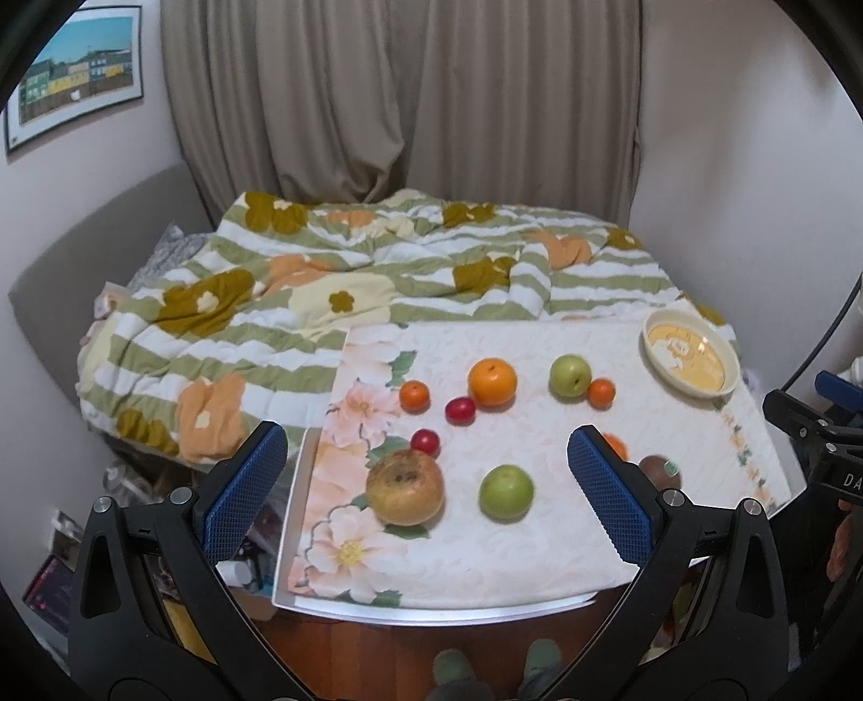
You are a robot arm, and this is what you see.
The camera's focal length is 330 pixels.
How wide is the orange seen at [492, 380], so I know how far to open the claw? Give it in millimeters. A grasp on the orange seen at [492, 380] requires a jaw opening of about 57 millimeters.
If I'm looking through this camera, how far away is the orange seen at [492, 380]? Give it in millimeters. The range from the camera to the orange seen at [492, 380] is 368 millimeters.
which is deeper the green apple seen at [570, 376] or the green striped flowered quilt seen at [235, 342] Between the green apple seen at [570, 376] and the green striped flowered quilt seen at [235, 342], the object deeper in the scene is the green striped flowered quilt.
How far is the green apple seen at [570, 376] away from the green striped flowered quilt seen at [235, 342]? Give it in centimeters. The 3D distance between the green apple seen at [570, 376] and the green striped flowered quilt seen at [235, 342] comes to 76.7 centimeters.
